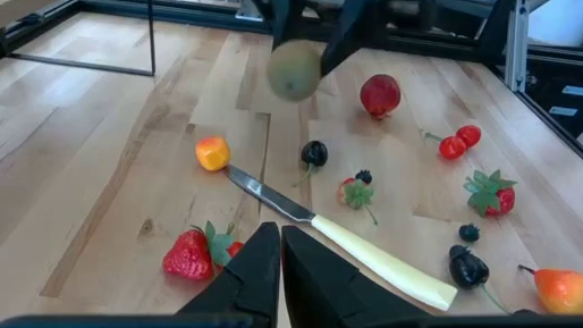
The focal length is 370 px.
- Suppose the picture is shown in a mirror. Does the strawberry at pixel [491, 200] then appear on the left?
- Yes
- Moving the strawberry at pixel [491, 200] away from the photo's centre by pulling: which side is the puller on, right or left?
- Right
